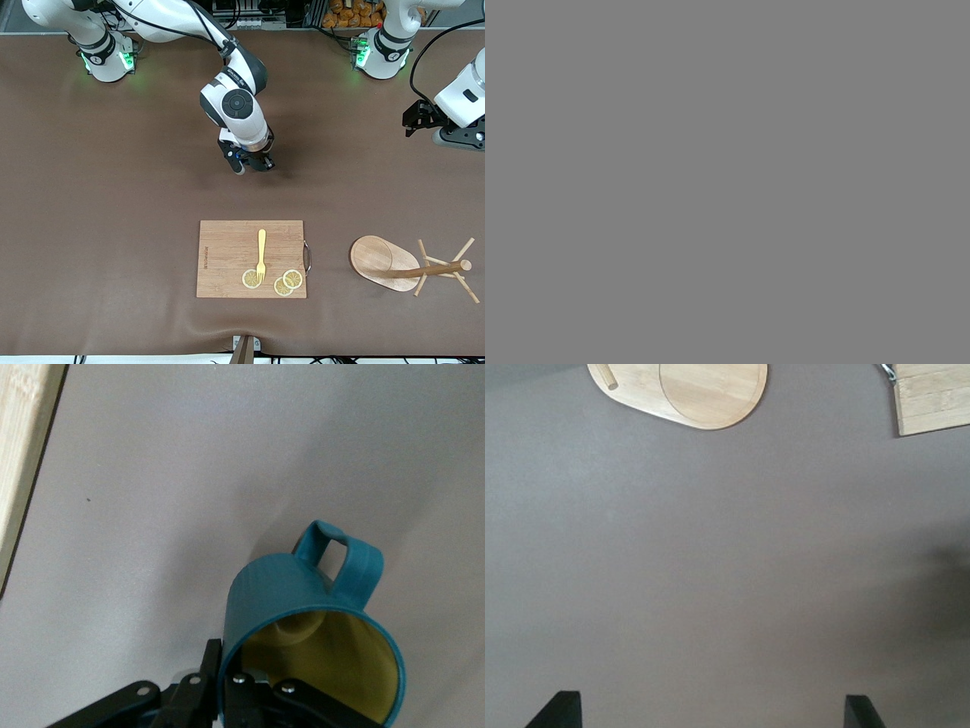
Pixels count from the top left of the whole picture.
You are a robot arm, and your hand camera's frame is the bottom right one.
<question>How far from the camera would you say the surface at (916, 522) is?</question>
<answer>22.0 inches</answer>
<question>Find the depth of the surface at (962, 392).</question>
<answer>20.1 inches</answer>
<question>Would you say the surface at (873, 613) sits under 56 inches away from the camera? Reply YES or NO.</question>
<answer>YES</answer>
<question>Depth of the surface at (646, 714) from the viewer?</question>
<answer>24.7 inches</answer>
<question>What is the distance between the camera and the surface at (910, 399)?</question>
<answer>20.3 inches</answer>
